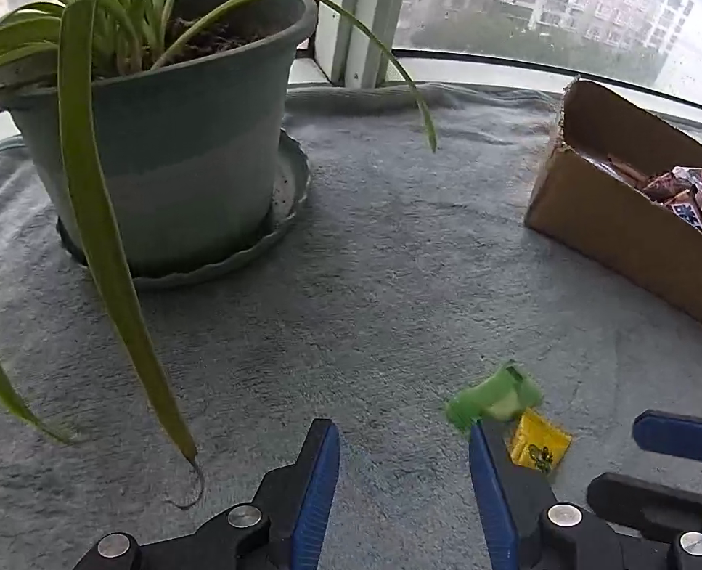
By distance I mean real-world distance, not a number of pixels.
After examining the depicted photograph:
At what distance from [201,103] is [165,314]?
0.337ft

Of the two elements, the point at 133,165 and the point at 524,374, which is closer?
the point at 133,165

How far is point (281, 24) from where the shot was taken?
0.193m

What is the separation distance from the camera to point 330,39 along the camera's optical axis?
12.65 inches

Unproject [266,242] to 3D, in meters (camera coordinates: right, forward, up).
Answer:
(-0.042, 0.219, 0.021)

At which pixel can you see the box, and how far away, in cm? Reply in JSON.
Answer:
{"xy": [668, 263], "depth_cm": 22.6}

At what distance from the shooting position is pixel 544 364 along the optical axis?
8.07 inches

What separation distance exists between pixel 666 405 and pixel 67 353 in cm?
31.0

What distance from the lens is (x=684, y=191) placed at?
249mm

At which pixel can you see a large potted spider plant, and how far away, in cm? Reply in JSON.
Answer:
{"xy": [160, 125], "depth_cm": 13.9}

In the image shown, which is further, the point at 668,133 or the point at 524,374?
the point at 668,133

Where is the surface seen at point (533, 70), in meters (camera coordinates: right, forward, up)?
(0.193, 0.422, 0.241)

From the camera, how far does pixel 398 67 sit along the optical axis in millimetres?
227

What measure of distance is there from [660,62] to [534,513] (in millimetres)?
649

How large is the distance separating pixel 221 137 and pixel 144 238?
5.8 cm

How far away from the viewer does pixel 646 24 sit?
0.400 metres

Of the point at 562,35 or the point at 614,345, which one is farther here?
the point at 562,35

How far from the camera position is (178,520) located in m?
0.142

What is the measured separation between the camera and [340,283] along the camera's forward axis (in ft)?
0.733
